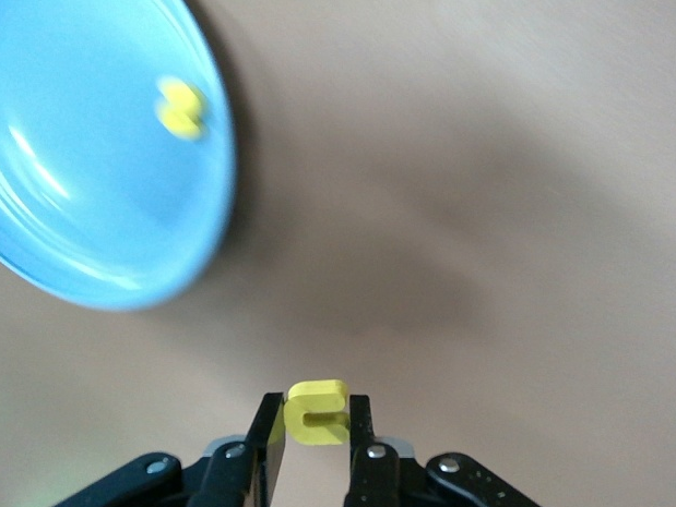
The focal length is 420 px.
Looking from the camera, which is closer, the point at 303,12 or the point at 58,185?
the point at 303,12

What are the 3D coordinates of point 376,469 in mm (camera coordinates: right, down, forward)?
(10, 56, 107)

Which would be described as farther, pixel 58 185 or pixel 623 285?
pixel 58 185

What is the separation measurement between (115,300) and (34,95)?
0.117 meters

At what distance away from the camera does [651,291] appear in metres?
0.185

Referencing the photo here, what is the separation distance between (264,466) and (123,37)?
197 mm

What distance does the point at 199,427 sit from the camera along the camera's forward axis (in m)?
0.303

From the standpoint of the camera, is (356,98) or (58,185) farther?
(58,185)

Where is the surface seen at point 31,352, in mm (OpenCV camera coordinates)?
(-234, 76, 322)

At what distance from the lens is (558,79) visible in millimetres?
165

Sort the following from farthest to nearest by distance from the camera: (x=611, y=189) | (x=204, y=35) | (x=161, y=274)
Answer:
(x=161, y=274) → (x=204, y=35) → (x=611, y=189)

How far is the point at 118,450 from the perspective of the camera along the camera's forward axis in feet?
1.116

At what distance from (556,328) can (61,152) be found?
0.906 feet

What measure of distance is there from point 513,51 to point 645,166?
0.231 ft

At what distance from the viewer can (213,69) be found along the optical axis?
0.174m

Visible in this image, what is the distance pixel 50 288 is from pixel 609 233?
0.977ft

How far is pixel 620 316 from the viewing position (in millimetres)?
193

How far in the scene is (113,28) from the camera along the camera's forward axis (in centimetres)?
19.9

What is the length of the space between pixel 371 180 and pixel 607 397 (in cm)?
16.2

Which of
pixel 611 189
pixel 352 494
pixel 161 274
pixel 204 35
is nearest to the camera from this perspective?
pixel 352 494

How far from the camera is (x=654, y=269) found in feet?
0.595

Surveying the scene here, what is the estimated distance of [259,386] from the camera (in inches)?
10.66

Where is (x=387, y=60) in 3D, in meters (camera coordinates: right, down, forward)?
(0.021, -0.082, 0.179)
